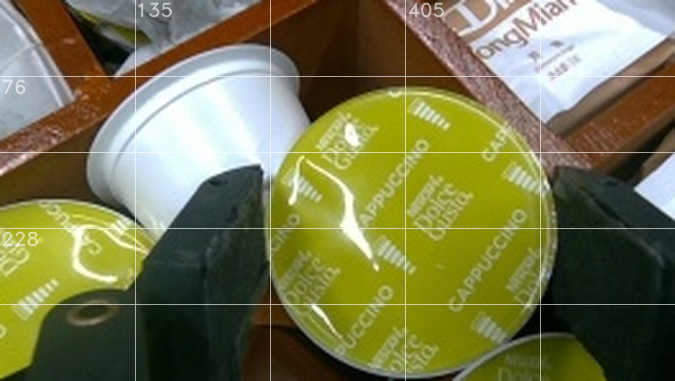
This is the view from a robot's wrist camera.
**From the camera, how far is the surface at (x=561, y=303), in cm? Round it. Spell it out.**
nine centimetres

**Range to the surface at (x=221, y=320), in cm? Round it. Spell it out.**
seven centimetres

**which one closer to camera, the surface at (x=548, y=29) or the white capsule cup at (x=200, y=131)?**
the white capsule cup at (x=200, y=131)

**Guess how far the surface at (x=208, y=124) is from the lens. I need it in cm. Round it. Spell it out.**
eleven centimetres

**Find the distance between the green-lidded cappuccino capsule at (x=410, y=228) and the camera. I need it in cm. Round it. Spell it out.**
ten centimetres

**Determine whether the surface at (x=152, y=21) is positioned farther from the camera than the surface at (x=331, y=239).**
yes

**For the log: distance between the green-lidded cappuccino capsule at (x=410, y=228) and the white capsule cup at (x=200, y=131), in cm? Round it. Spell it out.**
four centimetres

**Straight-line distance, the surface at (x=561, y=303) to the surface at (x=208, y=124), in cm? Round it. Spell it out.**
seven centimetres

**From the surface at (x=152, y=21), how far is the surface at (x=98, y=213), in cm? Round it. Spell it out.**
four centimetres

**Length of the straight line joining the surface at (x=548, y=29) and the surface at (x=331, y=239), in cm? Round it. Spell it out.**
eight centimetres

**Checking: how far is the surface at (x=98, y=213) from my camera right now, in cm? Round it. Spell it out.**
twelve centimetres

